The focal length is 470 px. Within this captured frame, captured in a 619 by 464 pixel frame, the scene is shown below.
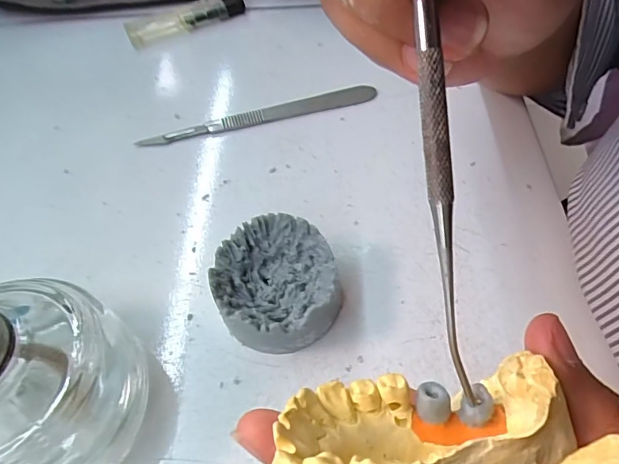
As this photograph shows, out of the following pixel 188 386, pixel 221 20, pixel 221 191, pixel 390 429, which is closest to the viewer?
pixel 390 429

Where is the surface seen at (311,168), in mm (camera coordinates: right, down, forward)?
(1, -34, 254)

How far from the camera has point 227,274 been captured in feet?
0.64

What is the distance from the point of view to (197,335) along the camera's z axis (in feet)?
0.67

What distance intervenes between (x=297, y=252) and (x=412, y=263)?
0.176 ft

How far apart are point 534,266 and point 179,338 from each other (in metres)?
0.16

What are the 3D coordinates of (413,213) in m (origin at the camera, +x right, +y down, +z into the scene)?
(0.051, -0.009, 0.233)

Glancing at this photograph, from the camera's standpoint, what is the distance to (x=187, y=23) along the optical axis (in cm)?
32.8

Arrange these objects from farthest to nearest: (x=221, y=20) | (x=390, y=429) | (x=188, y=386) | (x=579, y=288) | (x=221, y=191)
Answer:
(x=221, y=20), (x=221, y=191), (x=579, y=288), (x=188, y=386), (x=390, y=429)

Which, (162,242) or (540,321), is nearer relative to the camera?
(540,321)

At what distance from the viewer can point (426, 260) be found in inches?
8.56

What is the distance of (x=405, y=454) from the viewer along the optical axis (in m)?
0.10

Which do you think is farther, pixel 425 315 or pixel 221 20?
pixel 221 20

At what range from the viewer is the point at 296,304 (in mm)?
199

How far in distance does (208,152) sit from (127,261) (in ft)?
0.25

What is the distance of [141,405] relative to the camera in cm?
18.6

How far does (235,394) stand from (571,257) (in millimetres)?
159

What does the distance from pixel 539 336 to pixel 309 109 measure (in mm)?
200

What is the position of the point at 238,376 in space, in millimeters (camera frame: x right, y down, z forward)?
(-29, 59, 192)

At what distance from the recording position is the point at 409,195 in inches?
9.42

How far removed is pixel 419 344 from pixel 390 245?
0.05 m

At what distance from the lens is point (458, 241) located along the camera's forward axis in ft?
0.73

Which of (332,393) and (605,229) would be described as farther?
(605,229)
